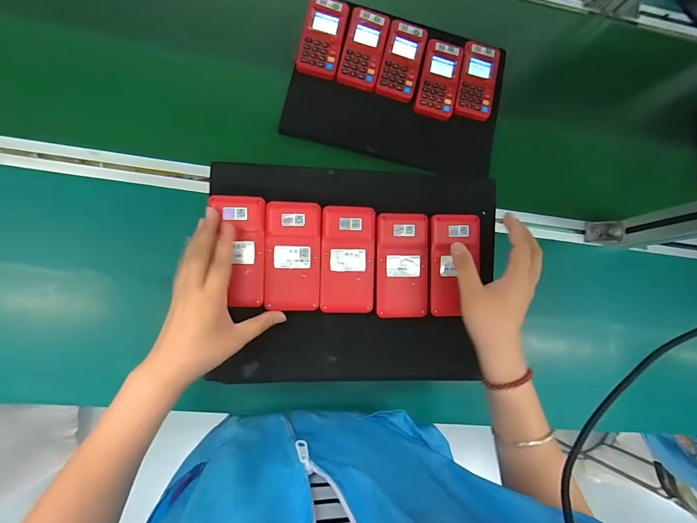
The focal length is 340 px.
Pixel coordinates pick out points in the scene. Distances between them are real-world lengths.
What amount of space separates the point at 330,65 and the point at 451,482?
1.827 feet

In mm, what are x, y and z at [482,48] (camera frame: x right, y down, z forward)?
(219, -349, 563)

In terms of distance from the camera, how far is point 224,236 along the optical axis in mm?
352

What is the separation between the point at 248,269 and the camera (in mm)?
384

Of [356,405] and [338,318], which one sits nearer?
[338,318]

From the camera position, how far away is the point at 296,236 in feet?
1.277

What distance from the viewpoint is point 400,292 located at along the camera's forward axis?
0.408 m

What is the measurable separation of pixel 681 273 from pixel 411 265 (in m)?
0.395

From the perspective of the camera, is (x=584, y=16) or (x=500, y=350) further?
(x=584, y=16)

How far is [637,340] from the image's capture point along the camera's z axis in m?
0.545

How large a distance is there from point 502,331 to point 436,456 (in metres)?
0.145

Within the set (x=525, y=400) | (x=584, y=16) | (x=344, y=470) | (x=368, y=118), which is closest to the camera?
(x=344, y=470)

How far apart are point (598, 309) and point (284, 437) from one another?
56.8 centimetres

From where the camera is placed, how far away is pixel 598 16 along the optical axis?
0.652m

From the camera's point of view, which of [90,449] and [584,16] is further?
[584,16]

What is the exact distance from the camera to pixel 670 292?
1.619 ft

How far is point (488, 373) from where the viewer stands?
351 mm

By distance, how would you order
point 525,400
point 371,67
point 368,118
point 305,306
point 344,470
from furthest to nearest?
1. point 368,118
2. point 371,67
3. point 305,306
4. point 525,400
5. point 344,470

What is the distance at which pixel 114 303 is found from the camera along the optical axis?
702 mm

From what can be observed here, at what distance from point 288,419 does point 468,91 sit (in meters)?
0.557

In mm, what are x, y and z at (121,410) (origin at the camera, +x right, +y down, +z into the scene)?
(-200, 131, 303)

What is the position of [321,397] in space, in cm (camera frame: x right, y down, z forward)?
(-4.3, 21.7, 55.0)

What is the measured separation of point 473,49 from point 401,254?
0.398 meters
